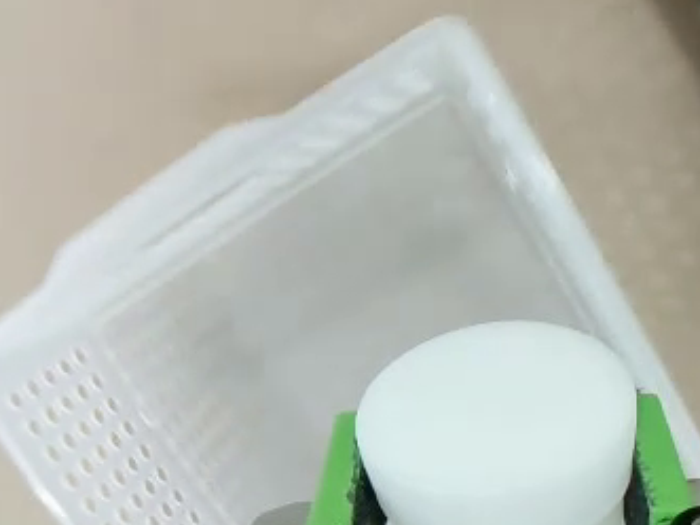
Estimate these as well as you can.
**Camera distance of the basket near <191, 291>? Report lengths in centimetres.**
about 31.0 centimetres

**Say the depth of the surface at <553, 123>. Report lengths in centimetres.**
about 27.1 centimetres

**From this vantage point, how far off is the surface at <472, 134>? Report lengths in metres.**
about 0.275 metres

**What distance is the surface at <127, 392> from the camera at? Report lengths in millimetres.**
about 324 millimetres

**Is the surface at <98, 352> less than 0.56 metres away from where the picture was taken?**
yes

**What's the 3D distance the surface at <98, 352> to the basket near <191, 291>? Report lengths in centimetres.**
about 5.3 centimetres

